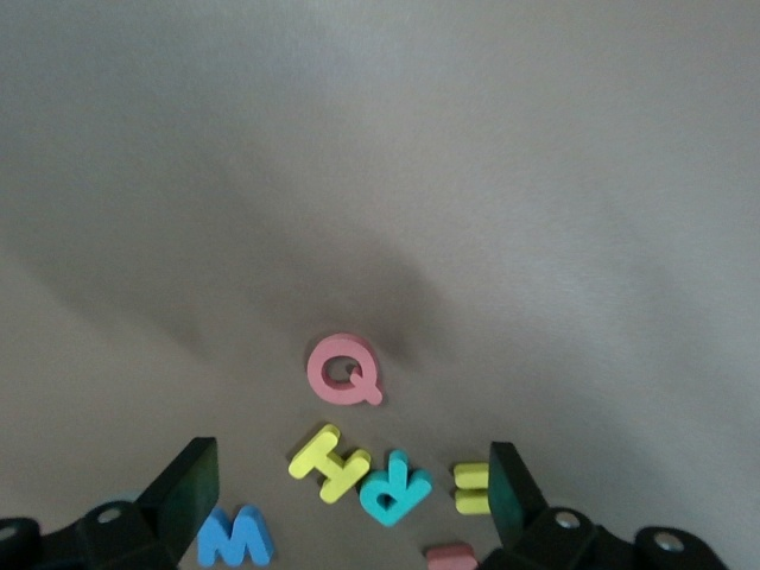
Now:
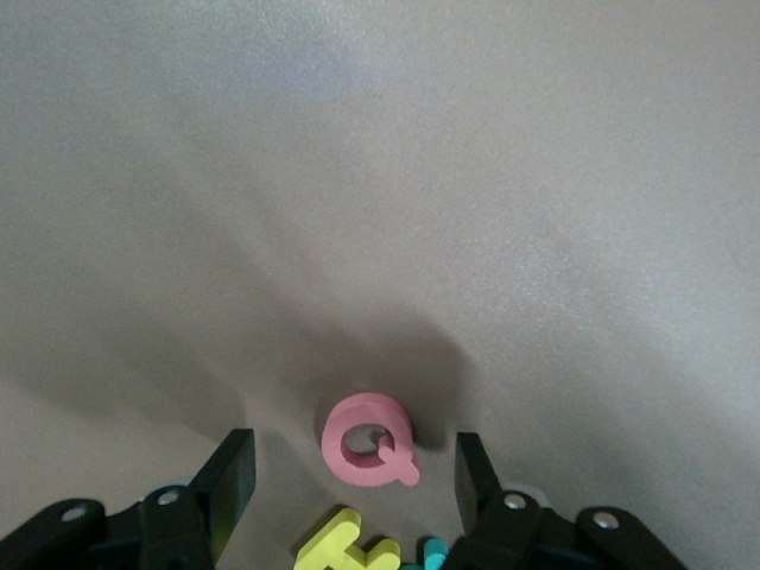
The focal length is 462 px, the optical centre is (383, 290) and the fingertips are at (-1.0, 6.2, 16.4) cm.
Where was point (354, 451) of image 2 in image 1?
[333, 377]
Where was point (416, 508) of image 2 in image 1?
[381, 424]
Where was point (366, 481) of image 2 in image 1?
[341, 400]
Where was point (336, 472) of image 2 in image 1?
[319, 392]
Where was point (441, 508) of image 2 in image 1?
[401, 425]
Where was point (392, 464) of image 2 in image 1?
[361, 388]
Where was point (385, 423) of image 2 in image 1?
[355, 356]
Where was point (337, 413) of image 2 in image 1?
[318, 348]
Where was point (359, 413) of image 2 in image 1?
[334, 348]
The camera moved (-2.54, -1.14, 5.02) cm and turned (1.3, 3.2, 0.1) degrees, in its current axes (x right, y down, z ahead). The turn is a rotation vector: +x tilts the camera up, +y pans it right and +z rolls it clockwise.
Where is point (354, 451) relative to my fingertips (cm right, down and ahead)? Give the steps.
Match in image 1: (333, 377)
Lens distortion: small
Without the rotation = (333, 377) rotated by (-1.3, -3.2, -0.1) degrees = (307, 389)
Parallax in y = 389 − 451 = -62 px
Pixels from centre = 389 − 290 = 99 px
Depth = (focal length × move down − pixels from centre × move ahead) / parallax = (462 × (-1.14) − 99 × 5.02) / (-62) = (-526.68 − 496.98) / (-62) = -1023.66 / (-62) = 16.5 cm
Right of the camera = (x − centre x) × depth / focal length = (354 − 383) × 16.5 / 462 = -1.0 cm
Down from the camera = (y − centre y) × depth / focal length = (451 − 290) × 16.5 / 462 = 5.8 cm
From the fingertips = (right, down, depth) − fingertips = (-1.0, 5.8, 16.5) − (-1.0, 6.2, 16.4) = (0.0, -0.4, 0.1) cm
Is that point where the fingertips would close? yes
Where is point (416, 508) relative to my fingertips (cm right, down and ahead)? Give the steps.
Match in image 1: (381, 424)
Lens distortion: small
Without the rotation = (381, 424) rotated by (-1.3, -3.2, -0.1) degrees = (355, 436)
Parallax in y = 436 − 508 = -72 px
Pixels from centre = 436 − 290 = 146 px
Depth = (focal length × move down − pixels from centre × move ahead) / parallax = (462 × (-1.14) − 146 × 5.02) / (-72) = (-526.68 − 732.92) / (-72) = -1259.6 / (-72) = 17.5 cm
Right of the camera ≈ 1.2 cm
Down from the camera ≈ 8.4 cm
From the fingertips = (right, down, depth) − fingertips = (1.2, 8.4, 17.5) − (-1.0, 6.2, 16.4) = (2.2, 2.2, 1.1) cm
Is that point where the fingertips would close? no
